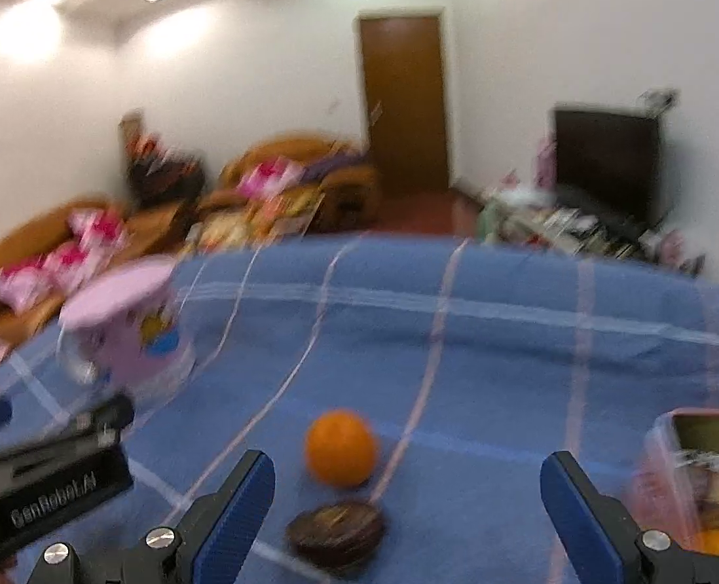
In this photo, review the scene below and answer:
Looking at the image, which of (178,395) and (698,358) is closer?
(698,358)

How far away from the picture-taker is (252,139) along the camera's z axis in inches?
155.04

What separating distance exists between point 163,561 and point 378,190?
10.839 feet

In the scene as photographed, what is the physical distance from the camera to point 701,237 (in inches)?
40.06

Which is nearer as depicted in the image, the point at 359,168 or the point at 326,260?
the point at 326,260

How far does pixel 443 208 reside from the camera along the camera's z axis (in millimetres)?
3769

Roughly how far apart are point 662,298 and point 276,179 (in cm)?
338.3

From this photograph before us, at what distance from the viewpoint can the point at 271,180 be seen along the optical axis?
3.307 m

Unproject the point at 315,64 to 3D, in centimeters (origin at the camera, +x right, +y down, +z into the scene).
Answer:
(-50.6, -237.4, 369.3)

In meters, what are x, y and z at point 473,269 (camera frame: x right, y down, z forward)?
(0.075, -0.016, 0.261)

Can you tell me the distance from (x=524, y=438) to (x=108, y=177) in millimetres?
4512

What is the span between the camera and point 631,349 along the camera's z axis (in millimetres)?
193

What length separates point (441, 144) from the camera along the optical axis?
4.102 metres

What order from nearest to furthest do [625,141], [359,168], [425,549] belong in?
1. [425,549]
2. [625,141]
3. [359,168]

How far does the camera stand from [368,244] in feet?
1.030

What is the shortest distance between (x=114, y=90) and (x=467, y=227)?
406.8 cm

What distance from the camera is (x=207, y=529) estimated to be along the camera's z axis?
74 mm

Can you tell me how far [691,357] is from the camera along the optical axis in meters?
0.174

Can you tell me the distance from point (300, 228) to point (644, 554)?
193.7 cm

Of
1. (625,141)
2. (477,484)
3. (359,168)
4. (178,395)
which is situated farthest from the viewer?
(359,168)

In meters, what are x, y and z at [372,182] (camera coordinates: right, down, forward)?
(0.094, -0.881, 3.166)

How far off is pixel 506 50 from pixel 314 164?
6.134 ft

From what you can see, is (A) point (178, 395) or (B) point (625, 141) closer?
(A) point (178, 395)
